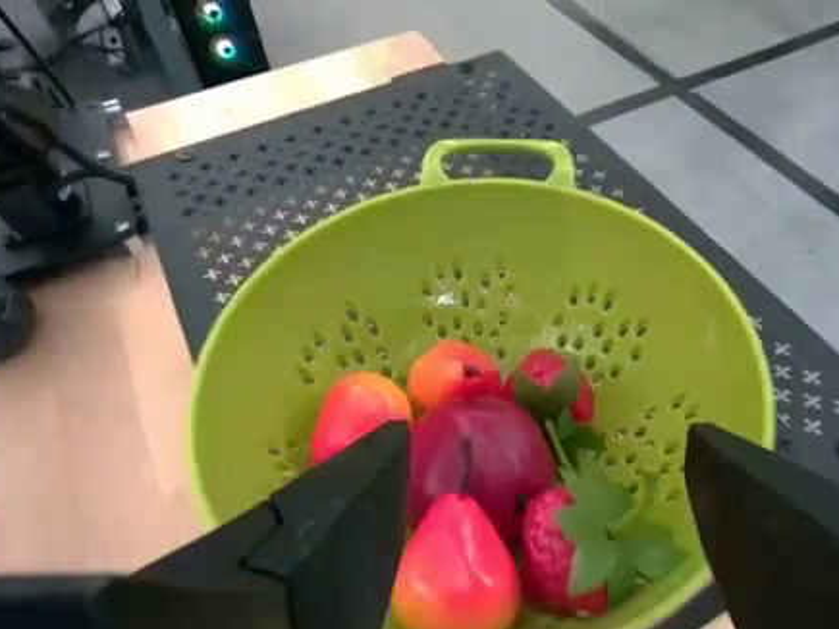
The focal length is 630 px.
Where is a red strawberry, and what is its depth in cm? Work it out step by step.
Position in the image: (548, 548)
Edges: (533, 501), (574, 613)
Size in pixels = √((574 − 533)² + (613 − 501)²) = 119 px
Physical size ≈ 2.8 cm
Distance from the camera = focal length × physical size ÷ size in pixels = 630 × 2.8 ÷ 119 = 14.8 cm
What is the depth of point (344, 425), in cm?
18.7
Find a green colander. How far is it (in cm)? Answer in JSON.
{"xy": [510, 263], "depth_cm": 22.8}
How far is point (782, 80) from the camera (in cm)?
214.4
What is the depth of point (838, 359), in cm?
25.0
